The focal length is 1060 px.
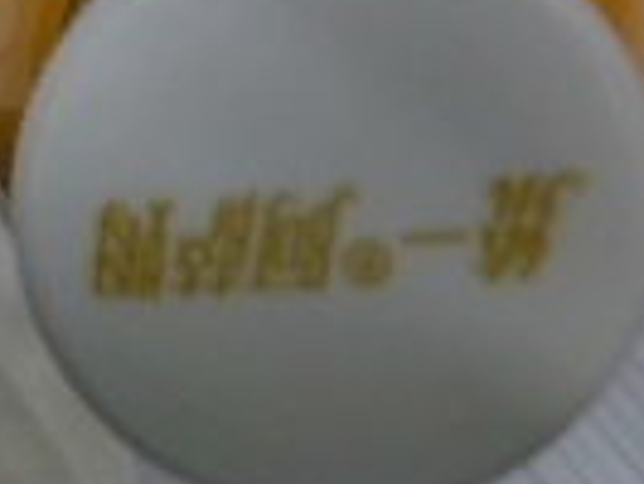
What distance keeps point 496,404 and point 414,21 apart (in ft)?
0.061

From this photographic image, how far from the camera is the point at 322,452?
0.052m

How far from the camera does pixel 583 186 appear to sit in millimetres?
48

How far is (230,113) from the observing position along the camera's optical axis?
0.046m

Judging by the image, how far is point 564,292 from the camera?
0.050 meters

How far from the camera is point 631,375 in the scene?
241 millimetres

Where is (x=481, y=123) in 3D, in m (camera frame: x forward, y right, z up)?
(0.047, 0.007, 0.005)

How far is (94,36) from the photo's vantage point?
46 millimetres

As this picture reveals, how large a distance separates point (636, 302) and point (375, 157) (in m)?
0.014

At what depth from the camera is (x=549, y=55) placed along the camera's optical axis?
4.6cm

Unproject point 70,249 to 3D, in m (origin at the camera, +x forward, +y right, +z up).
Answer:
(0.048, -0.012, 0.000)

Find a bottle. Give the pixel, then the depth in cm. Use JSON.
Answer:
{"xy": [326, 123], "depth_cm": 4.7}

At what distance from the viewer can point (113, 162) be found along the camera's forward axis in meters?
0.047
